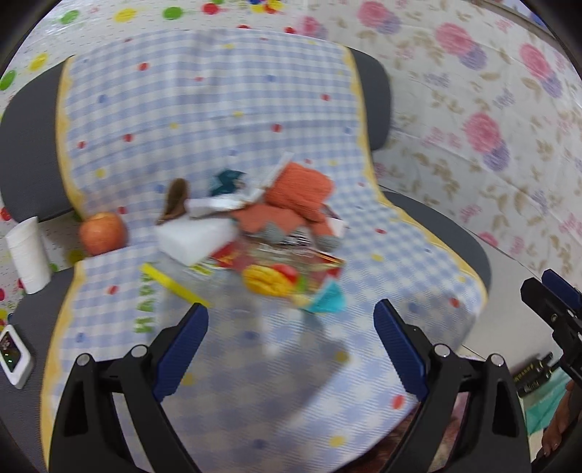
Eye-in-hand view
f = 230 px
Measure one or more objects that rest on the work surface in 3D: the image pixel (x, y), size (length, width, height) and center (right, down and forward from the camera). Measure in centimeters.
clear plastic bag: [308, 276]; [11.4, 6.8, 2.8]; [-0.4, 3.0, 21.7] cm

